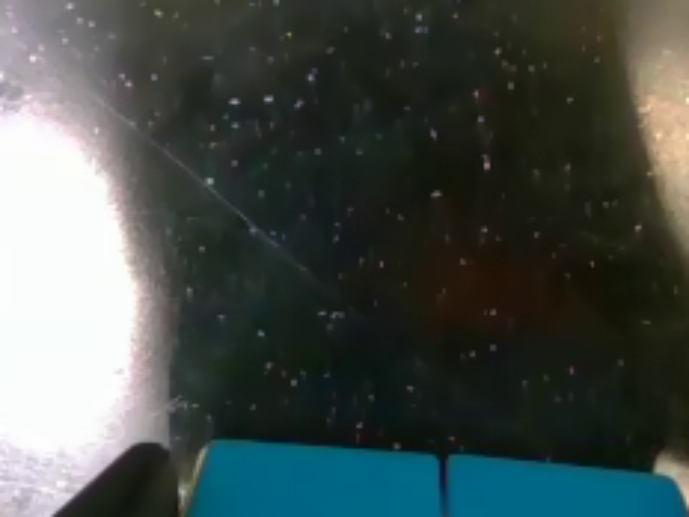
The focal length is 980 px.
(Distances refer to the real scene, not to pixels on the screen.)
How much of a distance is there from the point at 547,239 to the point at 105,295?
4.4 centimetres

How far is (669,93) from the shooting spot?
8.9cm

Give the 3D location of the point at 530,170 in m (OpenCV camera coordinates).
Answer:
(0.018, -0.008, 0.092)

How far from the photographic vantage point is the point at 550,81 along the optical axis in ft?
0.291

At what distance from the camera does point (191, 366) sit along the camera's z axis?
0.336 ft

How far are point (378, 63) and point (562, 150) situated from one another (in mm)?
19

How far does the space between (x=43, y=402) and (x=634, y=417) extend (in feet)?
0.204

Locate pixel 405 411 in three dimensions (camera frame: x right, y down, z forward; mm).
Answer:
(7, 16, 104)

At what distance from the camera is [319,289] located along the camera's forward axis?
3.87 inches

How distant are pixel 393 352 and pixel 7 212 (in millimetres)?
41

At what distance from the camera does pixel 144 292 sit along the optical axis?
99 mm

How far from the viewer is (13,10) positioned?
0.288ft

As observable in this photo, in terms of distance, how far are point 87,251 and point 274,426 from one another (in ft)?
0.088

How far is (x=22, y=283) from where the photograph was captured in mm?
99

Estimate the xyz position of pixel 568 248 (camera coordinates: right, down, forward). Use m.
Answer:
(0.022, -0.001, 0.096)

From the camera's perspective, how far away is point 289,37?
0.289 ft

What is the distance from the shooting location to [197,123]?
0.092m

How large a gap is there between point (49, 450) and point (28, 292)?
19 millimetres
